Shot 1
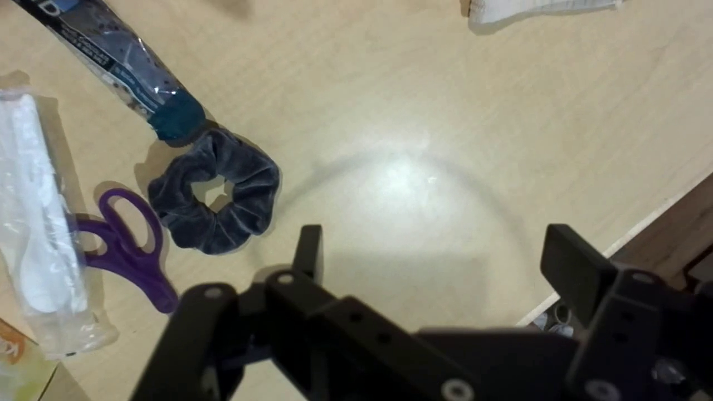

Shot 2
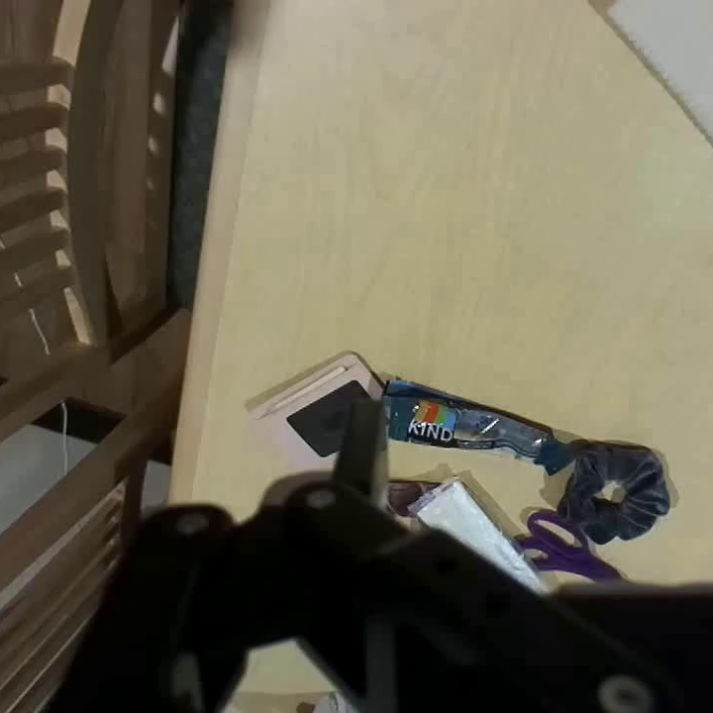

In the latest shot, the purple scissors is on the right.
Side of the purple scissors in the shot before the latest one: left.
